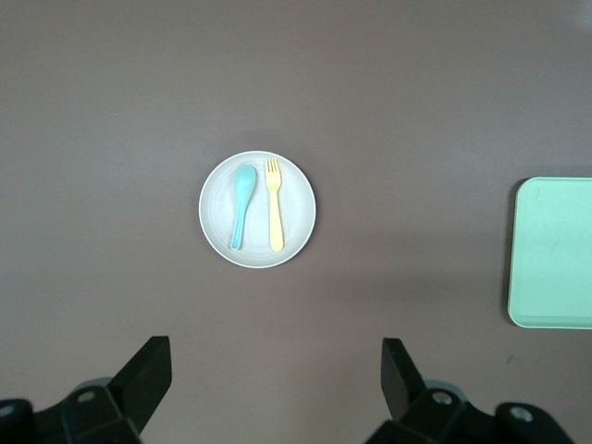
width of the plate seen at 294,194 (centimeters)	19.8
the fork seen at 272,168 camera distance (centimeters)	61.3
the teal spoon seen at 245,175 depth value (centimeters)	61.0
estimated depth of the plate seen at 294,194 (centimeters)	61.9
